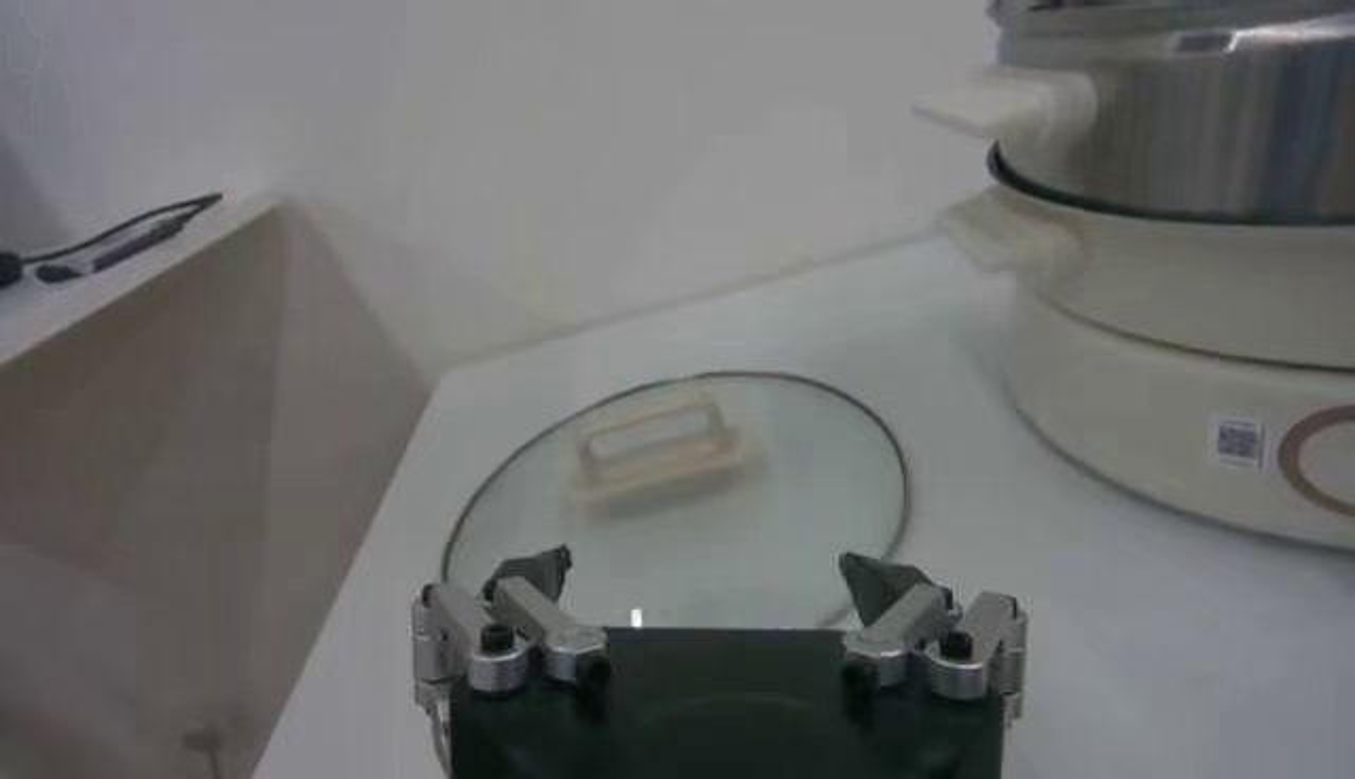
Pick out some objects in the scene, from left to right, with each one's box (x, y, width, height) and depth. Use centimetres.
1. glass pot lid: [442, 373, 466, 256]; 41.1 cm
2. white electric cooker: [917, 0, 438, 548]; 25.0 cm

